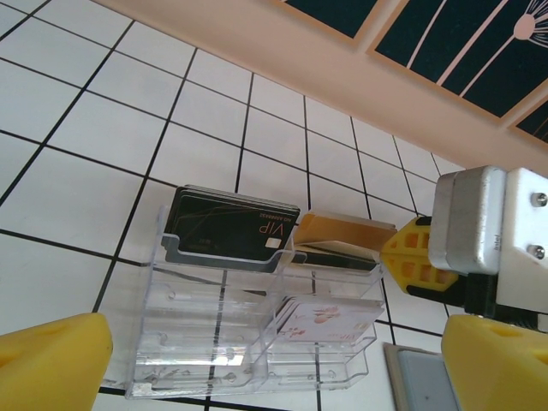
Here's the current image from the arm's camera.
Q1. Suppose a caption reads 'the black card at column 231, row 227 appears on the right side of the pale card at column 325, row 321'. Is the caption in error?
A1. yes

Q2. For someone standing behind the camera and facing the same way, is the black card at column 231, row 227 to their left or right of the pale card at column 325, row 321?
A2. left

